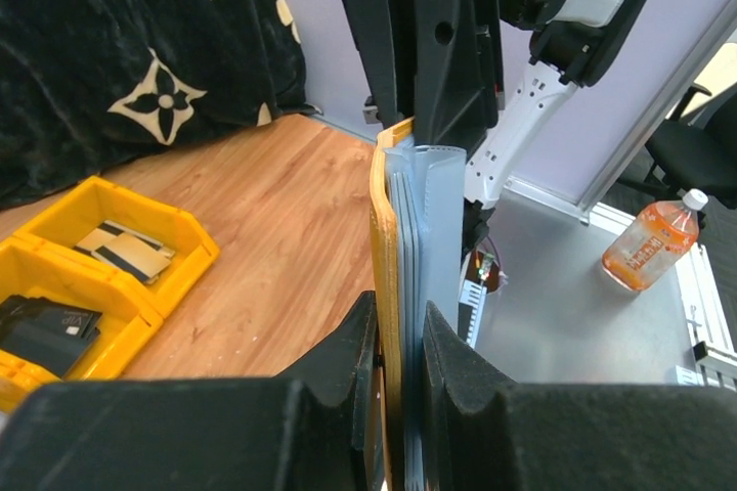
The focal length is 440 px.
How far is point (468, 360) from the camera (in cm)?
9.2
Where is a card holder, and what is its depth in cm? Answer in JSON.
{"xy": [398, 234], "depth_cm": 11.5}
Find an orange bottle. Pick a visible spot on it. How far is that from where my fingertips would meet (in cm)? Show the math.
Where the fingertips would meet: pixel (402, 305), depth ≈ 14.9 cm
Orange bottle: pixel (652, 239), depth ≈ 72.8 cm
Ahead = object depth - fingertip depth = 72.8 - 14.9 = 57.9 cm
Right of the fingertips ≈ 41.1 cm
Down from the fingertips ≈ -3.6 cm
Straight-line distance = √(ahead² + right² + down²) = √(57.9² + 41.1² + (-3.6)²) = 71.1 cm
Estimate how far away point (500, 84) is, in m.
0.227
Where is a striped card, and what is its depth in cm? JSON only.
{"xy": [121, 249], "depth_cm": 58.1}
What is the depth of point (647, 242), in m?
0.738
